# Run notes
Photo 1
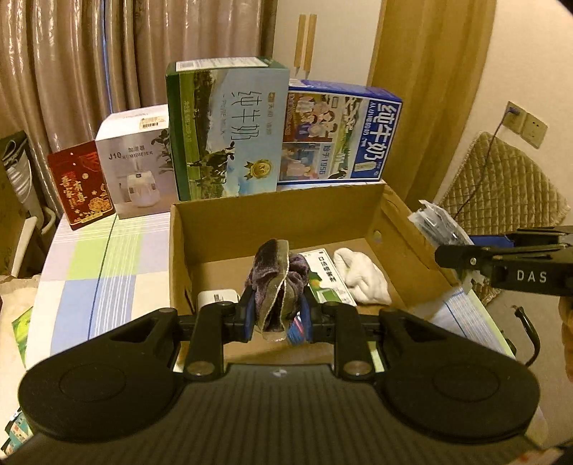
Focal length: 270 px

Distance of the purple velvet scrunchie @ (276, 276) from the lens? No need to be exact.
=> Maybe 0.13 m.
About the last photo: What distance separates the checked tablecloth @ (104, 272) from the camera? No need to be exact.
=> 0.38 m or so.
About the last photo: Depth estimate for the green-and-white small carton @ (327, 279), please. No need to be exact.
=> Roughly 0.39 m from the viewpoint.
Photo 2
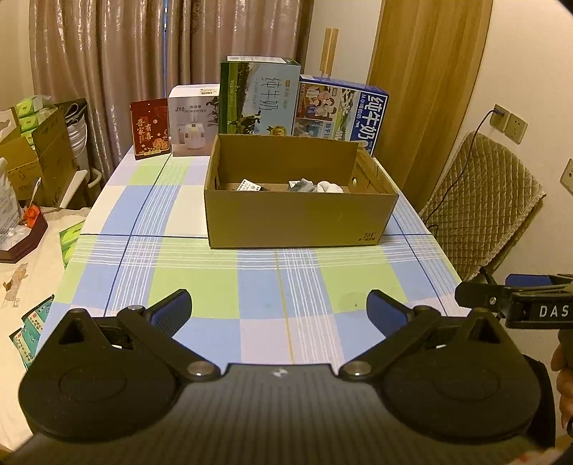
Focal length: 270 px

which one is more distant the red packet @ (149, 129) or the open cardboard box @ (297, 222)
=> The red packet is further away.
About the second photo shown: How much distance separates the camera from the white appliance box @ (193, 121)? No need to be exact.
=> Looks like 0.65 m.
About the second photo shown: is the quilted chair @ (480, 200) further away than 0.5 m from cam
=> Yes
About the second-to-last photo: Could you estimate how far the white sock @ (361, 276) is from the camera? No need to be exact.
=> About 0.38 m.
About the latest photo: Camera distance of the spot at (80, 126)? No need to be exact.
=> It's 1.15 m away.
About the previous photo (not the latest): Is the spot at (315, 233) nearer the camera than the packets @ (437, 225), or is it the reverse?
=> I'd say the packets @ (437, 225).
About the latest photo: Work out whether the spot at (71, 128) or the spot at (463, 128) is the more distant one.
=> The spot at (71, 128), it's more distant.
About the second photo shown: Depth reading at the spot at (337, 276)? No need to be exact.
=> Its depth is about 0.47 m.
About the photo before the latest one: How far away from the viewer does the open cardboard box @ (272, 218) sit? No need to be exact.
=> 0.40 m or so.
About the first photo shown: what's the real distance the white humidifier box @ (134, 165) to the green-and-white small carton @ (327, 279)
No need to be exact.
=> It's about 0.38 m.
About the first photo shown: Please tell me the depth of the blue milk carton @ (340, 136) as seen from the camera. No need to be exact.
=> Estimated at 0.55 m.
